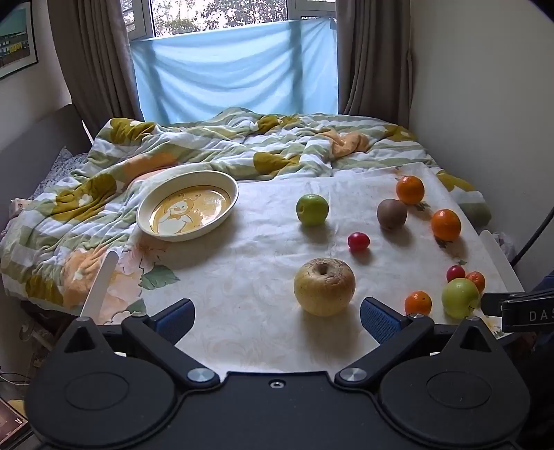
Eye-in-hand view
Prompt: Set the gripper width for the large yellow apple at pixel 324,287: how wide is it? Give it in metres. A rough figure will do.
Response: Around 0.07 metres, I'd say.

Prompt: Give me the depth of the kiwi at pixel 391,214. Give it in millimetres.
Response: 382 millimetres from the camera.

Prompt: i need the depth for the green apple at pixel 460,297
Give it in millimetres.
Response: The depth is 258 millimetres.

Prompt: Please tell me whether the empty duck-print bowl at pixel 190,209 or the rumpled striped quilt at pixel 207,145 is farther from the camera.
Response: That would be the rumpled striped quilt.

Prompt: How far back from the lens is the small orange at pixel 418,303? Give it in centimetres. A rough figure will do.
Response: Approximately 27 centimetres.

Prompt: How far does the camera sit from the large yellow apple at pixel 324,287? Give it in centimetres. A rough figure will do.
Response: Close to 27 centimetres.

